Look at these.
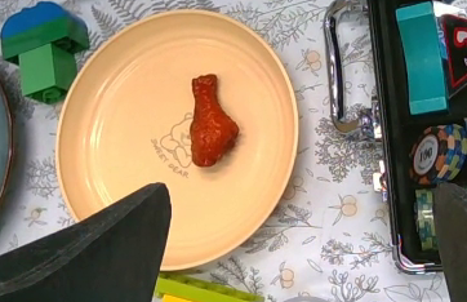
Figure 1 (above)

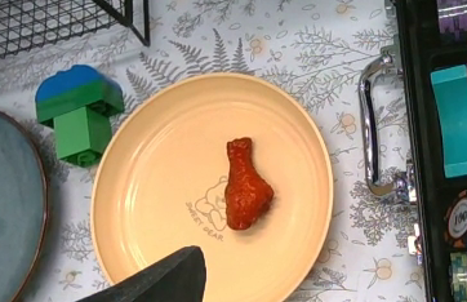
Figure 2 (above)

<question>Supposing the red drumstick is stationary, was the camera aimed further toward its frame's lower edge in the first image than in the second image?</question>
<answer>yes</answer>
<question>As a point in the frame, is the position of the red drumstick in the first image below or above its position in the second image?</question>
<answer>above</answer>
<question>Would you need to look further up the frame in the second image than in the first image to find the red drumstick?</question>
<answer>no</answer>
